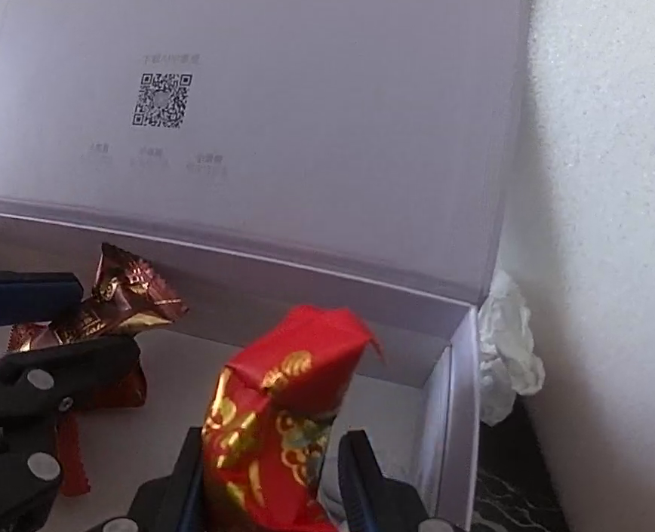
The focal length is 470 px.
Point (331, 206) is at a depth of 0.135 metres.
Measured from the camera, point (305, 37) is 0.132 metres away.
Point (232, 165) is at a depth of 0.137 metres.
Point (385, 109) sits 0.131 metres from the camera.
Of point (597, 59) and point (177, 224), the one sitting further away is point (177, 224).
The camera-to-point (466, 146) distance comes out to 0.129 metres.
